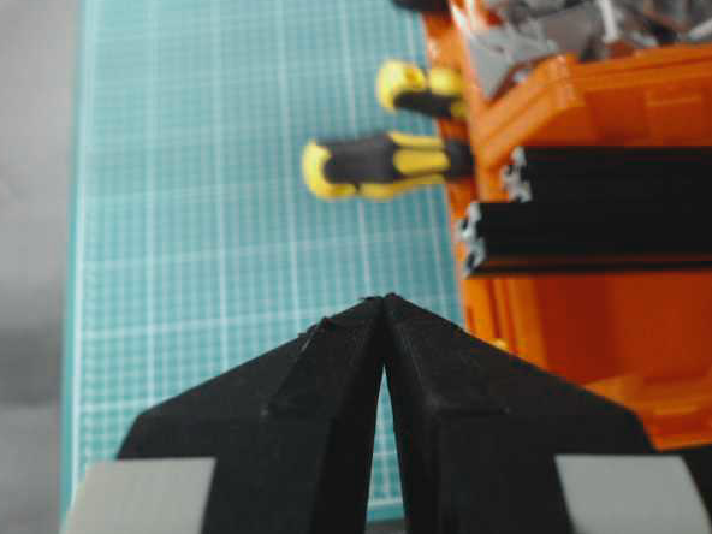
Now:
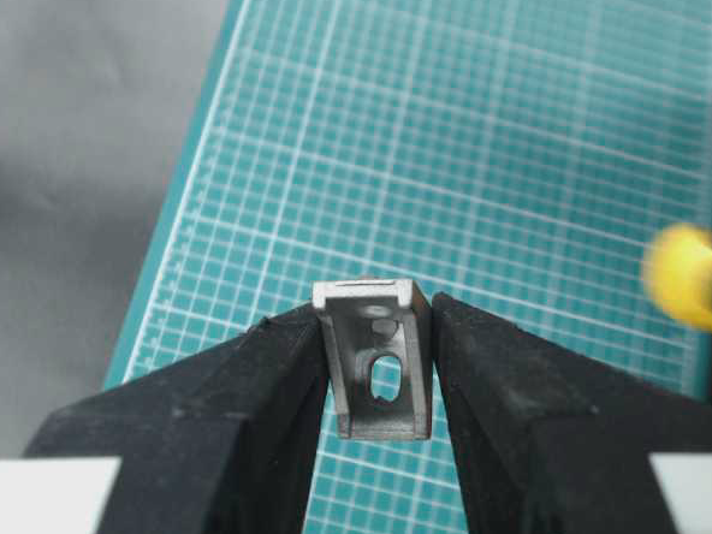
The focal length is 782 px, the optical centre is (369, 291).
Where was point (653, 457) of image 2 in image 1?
on the gripper
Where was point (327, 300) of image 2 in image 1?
moved
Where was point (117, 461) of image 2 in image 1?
on the gripper
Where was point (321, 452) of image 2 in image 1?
hidden
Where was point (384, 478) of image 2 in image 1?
hidden
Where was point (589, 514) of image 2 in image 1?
on the gripper
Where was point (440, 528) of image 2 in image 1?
hidden
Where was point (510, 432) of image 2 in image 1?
on the gripper
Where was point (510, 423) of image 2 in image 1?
on the gripper
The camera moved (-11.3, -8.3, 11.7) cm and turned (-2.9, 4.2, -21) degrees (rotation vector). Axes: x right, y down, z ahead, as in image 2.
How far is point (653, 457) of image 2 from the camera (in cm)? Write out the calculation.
Same point in image 1: it moves with the camera, so can't triangulate
Depth by eye: about 7.9 cm
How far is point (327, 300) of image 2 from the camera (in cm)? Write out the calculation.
Same point in image 1: it moved, so can't triangulate
Depth by eye: about 12.8 cm
